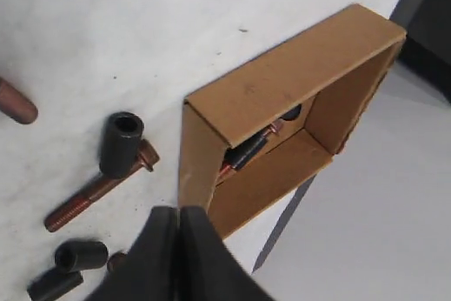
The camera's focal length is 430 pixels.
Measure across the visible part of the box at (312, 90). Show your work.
True span: about 18.5 cm
Edges: (178, 186), (402, 28)
Span in pixels = sqrt((402 - 178)^2 + (186 - 28)^2) = 274 px
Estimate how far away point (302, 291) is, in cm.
86.1
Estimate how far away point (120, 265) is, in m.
0.084
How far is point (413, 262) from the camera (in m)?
0.893
